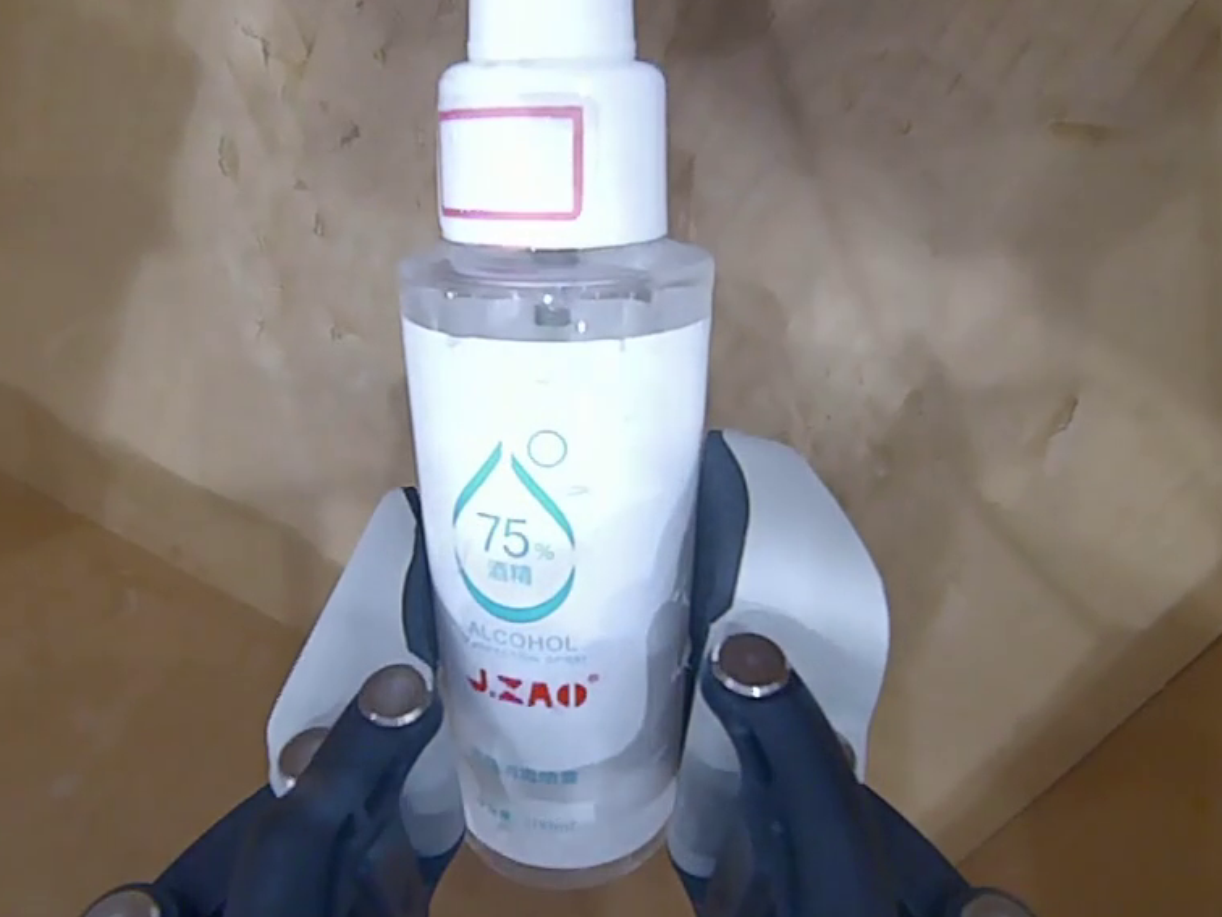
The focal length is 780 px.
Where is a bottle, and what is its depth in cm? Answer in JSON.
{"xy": [558, 321], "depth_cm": 8.4}
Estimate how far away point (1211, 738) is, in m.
0.160
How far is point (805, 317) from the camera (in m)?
0.151
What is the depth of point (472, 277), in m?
0.087
